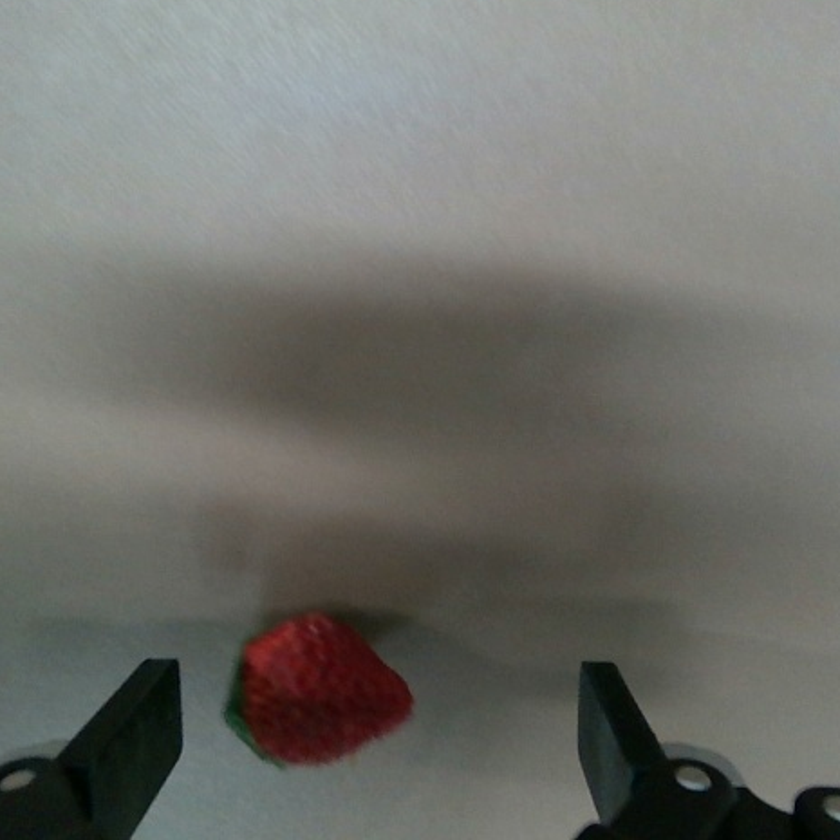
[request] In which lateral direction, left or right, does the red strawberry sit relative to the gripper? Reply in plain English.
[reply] Easy: left.
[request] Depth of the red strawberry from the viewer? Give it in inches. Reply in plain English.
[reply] 5.4 in or so.
